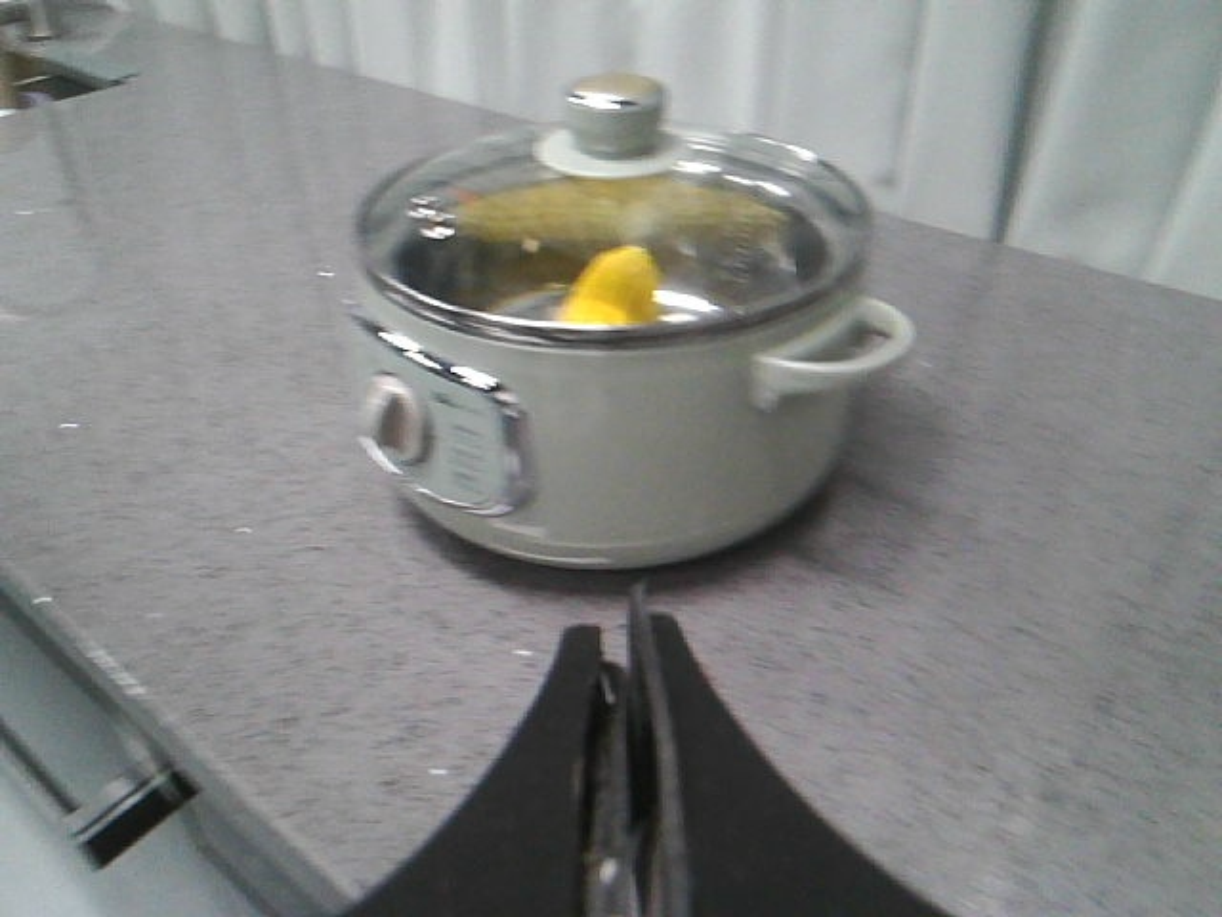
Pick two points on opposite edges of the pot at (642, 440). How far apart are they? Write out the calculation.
Real size ≈ 25.7 cm
Edge pixels: (370, 455), (867, 206)
Size in the image = √((867 − 370)² + (455 − 206)²) = 556 px
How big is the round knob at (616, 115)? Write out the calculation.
Real size ≈ 4.2 cm
Edge pixels: (566, 115), (661, 115)
Size in the image = 661 − 566 = 95 px
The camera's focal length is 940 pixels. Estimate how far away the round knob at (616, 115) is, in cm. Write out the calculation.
Distance = focal length × real size ÷ size in the image = 940 × 4.2 ÷ 95 = 41.6 cm
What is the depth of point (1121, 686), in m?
0.389
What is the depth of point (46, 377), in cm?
59.1
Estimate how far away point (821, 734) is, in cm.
37.1
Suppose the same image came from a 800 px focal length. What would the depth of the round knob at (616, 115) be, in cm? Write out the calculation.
Distance = focal length × real size ÷ size in the image = 800 × 4.2 ÷ 95 = 35.4 cm
